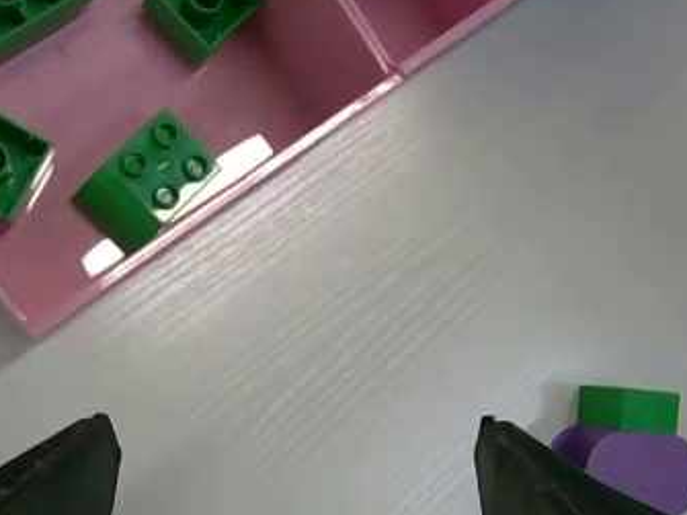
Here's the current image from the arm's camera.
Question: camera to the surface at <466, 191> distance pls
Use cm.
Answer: 37.0 centimetres.

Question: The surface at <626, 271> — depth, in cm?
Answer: 39.5 centimetres.

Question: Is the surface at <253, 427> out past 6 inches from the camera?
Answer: Yes.

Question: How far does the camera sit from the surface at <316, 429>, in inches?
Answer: 13.1 inches.

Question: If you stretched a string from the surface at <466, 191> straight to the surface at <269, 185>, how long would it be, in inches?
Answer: 3.6 inches.

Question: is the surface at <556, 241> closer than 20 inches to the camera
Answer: Yes.

